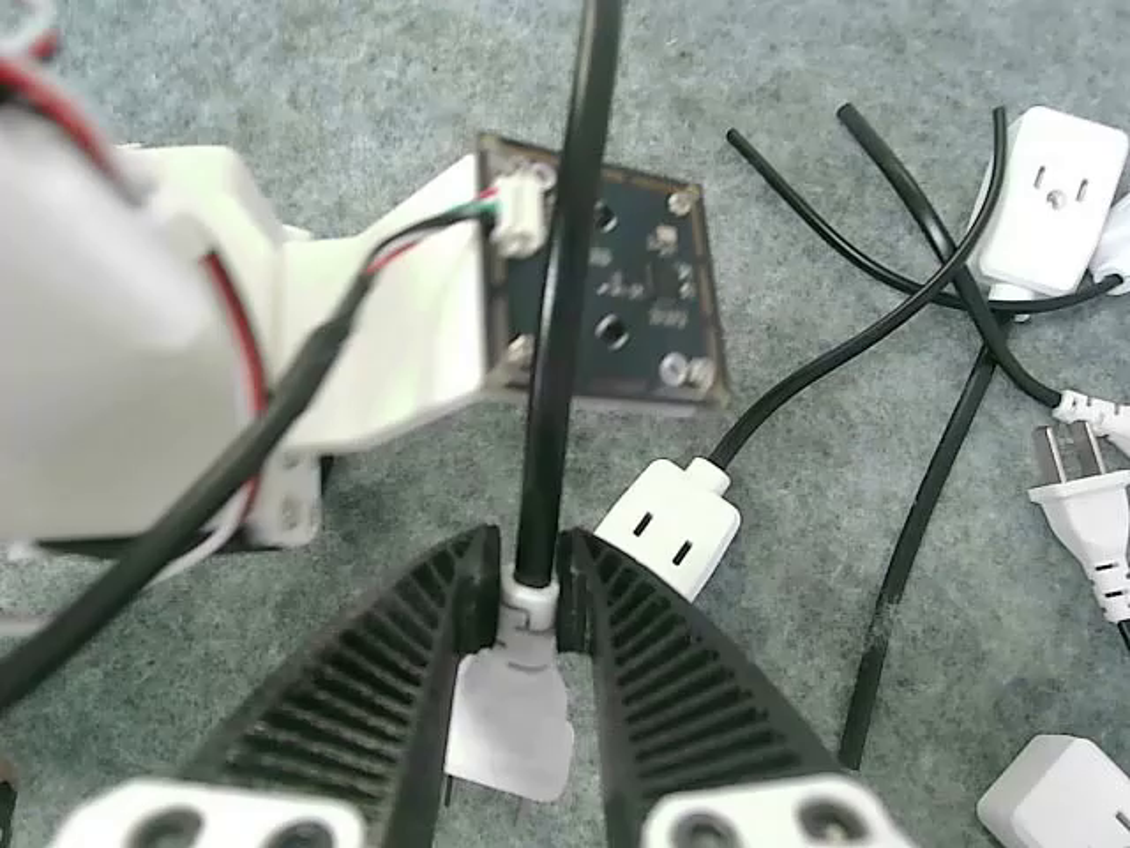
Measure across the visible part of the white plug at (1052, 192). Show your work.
True size ≈ 5.2 cm
Endpoints: (1022, 299), (1075, 117)
Apparent size = √((1075 - 1022)² + (299 - 117)²) = 190 px
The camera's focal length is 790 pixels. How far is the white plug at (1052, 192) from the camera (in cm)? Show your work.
Depth = focal length × true size / apparent size = 790 × 5.2 / 190 = 21.6 cm
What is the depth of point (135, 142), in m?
0.246
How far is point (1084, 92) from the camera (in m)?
0.257
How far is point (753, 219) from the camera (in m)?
0.243
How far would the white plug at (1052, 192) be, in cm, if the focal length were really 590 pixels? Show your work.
Depth = focal length × true size / apparent size = 590 × 5.2 / 190 = 16.1 cm
